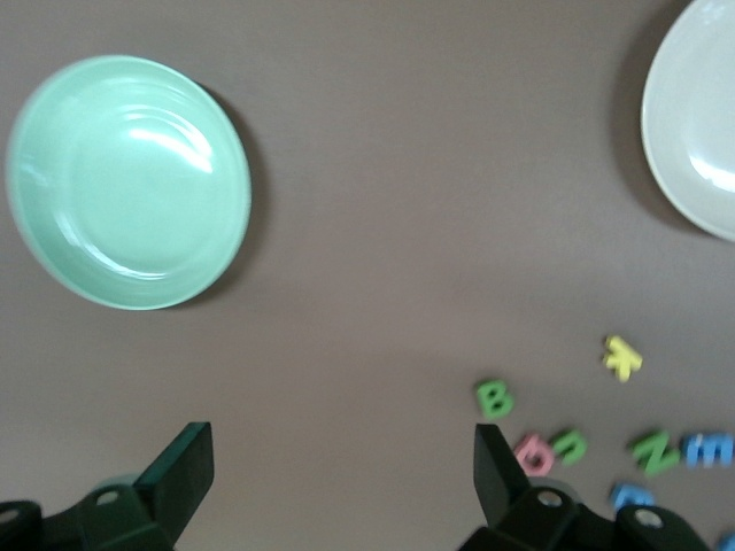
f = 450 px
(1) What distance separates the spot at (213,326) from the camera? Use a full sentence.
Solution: The camera is separated from the spot at (213,326) by 39.4 cm.
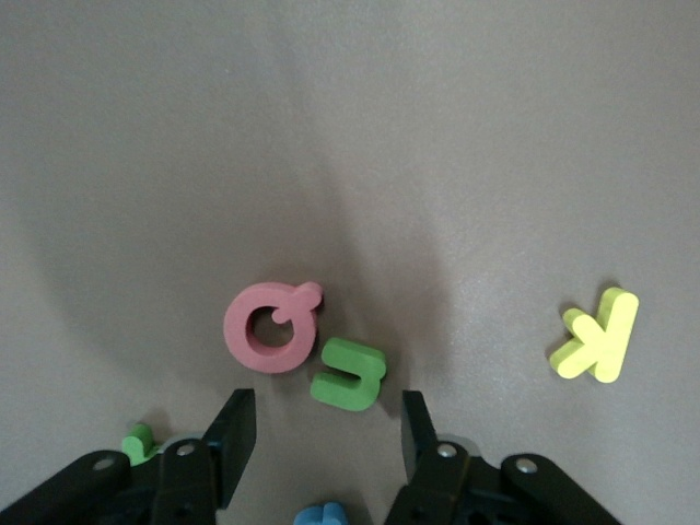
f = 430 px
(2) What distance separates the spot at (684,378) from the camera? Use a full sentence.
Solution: The camera is separated from the spot at (684,378) by 15.7 cm.
